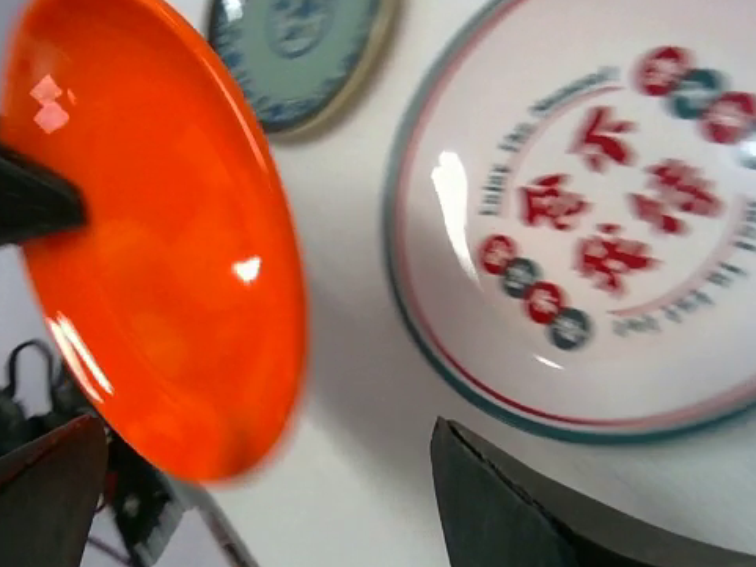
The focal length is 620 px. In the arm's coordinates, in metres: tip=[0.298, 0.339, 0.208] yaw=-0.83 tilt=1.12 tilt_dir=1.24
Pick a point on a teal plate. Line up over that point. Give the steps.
Teal plate: pixel (302, 25)
Going straight down, the gripper lands at: (538, 411)
Gap right in the picture ≈ -0.152 m
Gap up in the picture ≈ 0.232 m
Picture right, in the arm's axes = (cos(yaw), sin(yaw)) = (cos(-0.83), sin(-0.83)) = (0.675, -0.738)
Picture up, in the arm's axes = (-sin(yaw), cos(yaw)) = (0.738, 0.675)
Move = gap right × picture right + gap up × picture up = -0.152 × (0.675, -0.738) + 0.232 × (0.738, 0.675) = (0.069, 0.269) m
Goal = tip + move = (0.298, 0.339) + (0.069, 0.269) = (0.367, 0.608) m
Distance to move = √(0.069² + 0.269²) = 0.278 m
Lined up to begin with (within 0.02 m)? 0.278 ≥ 0.02, so no
